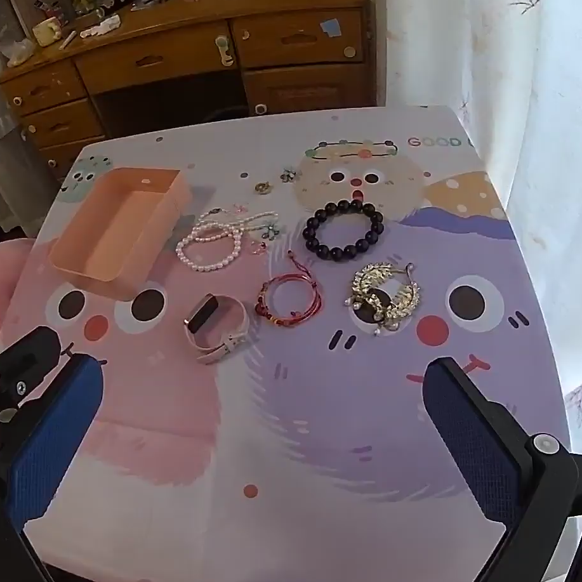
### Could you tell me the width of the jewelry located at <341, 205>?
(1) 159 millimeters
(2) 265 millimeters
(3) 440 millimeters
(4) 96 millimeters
4

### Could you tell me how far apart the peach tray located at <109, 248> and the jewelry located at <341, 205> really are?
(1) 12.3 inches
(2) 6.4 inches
1

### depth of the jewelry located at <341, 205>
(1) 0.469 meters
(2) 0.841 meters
1

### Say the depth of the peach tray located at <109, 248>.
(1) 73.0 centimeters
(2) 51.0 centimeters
2

